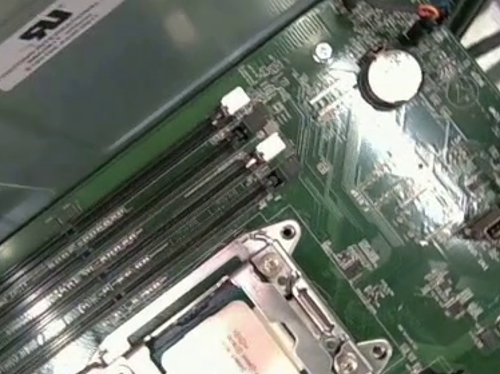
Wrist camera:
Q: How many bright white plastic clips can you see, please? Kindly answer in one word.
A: Two
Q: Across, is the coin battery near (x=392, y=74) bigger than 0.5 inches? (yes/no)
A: Yes
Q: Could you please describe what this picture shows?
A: The picture shows a close-up of a green computer motherboard with a processor socket, long dark memory slots and a round silver coin battery, next to a grey metal panel.
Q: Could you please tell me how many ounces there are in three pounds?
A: There are 48 ounces in three pounds.
